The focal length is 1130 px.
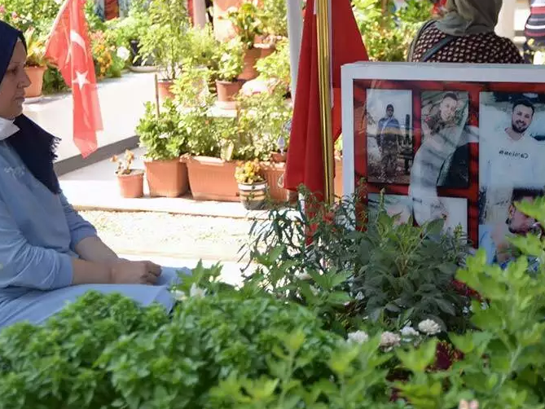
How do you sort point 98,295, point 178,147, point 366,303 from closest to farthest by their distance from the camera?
point 98,295 → point 366,303 → point 178,147

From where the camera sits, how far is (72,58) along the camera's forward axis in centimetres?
704

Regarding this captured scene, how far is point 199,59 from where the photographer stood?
8.93m

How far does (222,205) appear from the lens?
6.46 m

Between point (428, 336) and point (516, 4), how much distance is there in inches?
535

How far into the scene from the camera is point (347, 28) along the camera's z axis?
12.7ft

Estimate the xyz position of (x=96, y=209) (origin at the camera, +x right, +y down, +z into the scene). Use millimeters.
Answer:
(-1041, 31, 6679)

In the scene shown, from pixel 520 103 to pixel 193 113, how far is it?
3597 mm

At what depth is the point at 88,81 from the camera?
23.0 feet

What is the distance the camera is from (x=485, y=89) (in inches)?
130

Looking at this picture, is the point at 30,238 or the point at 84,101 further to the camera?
the point at 84,101

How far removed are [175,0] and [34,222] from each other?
21.6 feet

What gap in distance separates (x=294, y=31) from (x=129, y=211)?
2.63m

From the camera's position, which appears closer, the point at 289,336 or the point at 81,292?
the point at 289,336

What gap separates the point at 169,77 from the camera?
28.8ft

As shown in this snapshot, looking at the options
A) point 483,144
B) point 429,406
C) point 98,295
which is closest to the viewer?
point 429,406

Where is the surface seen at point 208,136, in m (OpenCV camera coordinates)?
(-0.38, -0.40, 6.60)

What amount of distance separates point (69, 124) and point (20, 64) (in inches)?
183

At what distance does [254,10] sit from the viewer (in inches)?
357

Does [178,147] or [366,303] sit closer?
[366,303]

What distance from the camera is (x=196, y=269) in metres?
2.01

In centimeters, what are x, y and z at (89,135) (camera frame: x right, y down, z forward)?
(-116, -44, 714)

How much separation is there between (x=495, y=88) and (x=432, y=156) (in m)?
0.27
